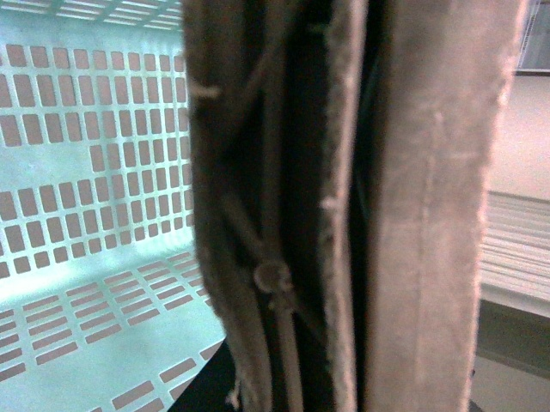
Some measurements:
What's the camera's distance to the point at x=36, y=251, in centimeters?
around 26.5 cm
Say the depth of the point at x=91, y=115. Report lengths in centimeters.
around 26.3 cm
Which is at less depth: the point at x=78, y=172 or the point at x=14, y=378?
the point at x=14, y=378
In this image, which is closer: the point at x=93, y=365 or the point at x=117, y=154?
the point at x=93, y=365
